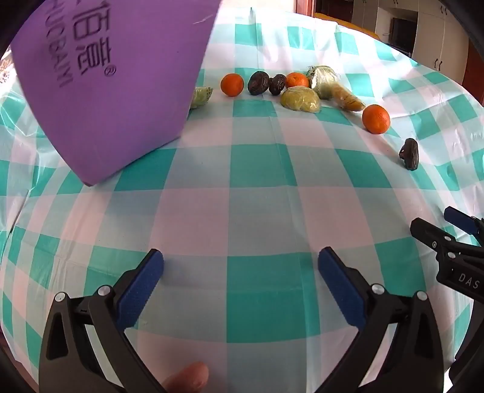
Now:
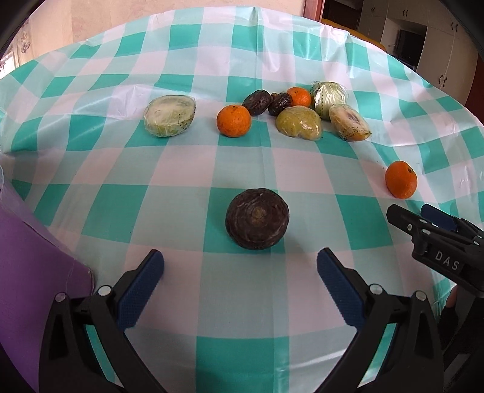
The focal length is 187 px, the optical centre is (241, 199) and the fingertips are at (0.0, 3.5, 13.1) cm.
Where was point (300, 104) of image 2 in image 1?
[299, 85]
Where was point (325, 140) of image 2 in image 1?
[323, 112]
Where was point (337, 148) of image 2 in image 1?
[335, 118]
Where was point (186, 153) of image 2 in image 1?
[205, 126]
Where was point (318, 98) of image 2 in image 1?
[313, 79]
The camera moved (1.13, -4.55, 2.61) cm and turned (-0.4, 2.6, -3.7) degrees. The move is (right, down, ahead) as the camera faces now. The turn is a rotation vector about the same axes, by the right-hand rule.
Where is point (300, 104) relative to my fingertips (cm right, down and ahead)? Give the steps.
In image 1: (299, 85)
Lens distortion: too large to triangulate
Estimated depth ~ 23.3 cm
Right of the camera ~ 8.4 cm
Down from the camera ~ -13.6 cm
Offset = (right, down, depth) - fingertips = (8.4, -13.6, 23.3) - (0.0, 3.5, 13.1) = (8.4, -17.1, 10.2) cm
Between the fingers? no
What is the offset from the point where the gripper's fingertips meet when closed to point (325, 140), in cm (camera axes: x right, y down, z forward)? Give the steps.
In image 1: (323, 112)
Lens distortion: too large to triangulate
Estimated depth ~ 21.3 cm
Right of the camera ~ 10.8 cm
Down from the camera ~ -7.5 cm
Offset = (right, down, depth) - fingertips = (10.8, -7.5, 21.3) - (0.0, 3.5, 13.1) = (10.8, -11.0, 8.2) cm
Between the fingers? no
